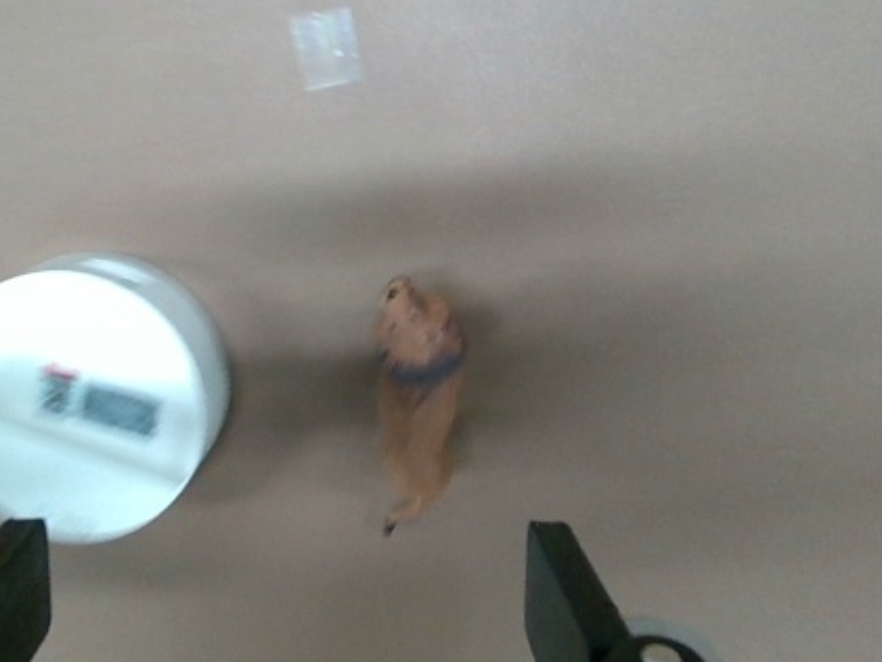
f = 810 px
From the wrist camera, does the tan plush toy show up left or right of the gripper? right
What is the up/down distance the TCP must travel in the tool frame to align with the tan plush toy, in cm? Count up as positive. 1.6
